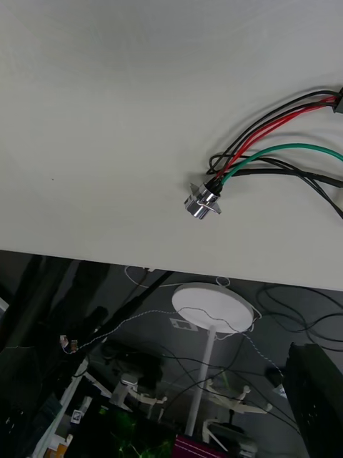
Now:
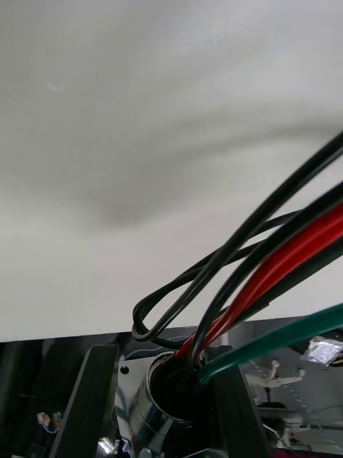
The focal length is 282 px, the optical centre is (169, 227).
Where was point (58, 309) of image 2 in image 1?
[165, 234]
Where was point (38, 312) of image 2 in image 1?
[150, 233]
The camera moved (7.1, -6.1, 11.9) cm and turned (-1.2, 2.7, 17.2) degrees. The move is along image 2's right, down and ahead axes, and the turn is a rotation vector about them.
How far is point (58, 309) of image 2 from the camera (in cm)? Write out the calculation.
In image 1: (165, 234)
Lens distortion: small
Without the rotation = (165, 234) rotated by (1.2, -2.7, -17.2) degrees = (153, 231)
Disparity in x = 153 − 58 = 95 px
Pixels from centre = 153 − 169 = -16 px
Depth = (focal length × move right − pixels from centre × move ahead) ÷ disparity = (282 × 7.1 − (-16) × 11.9) ÷ 95 = (2002.2 − (-190.4)) ÷ 95 = 2192.6 ÷ 95 = 23.1 cm
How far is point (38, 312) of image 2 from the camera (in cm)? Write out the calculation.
In image 1: (150, 233)
Lens distortion: small
Without the rotation = (150, 233) rotated by (1.2, -2.7, -17.2) degrees = (139, 235)
Disparity in x = 139 − 38 = 101 px
Pixels from centre = 139 − 169 = -30 px
Depth = (focal length × move right − pixels from centre × move ahead) ÷ disparity = (282 × 7.1 − (-30) × 11.9) ÷ 101 = (2002.2 − (-357)) ÷ 101 = 2359.2 ÷ 101 = 23.4 cm
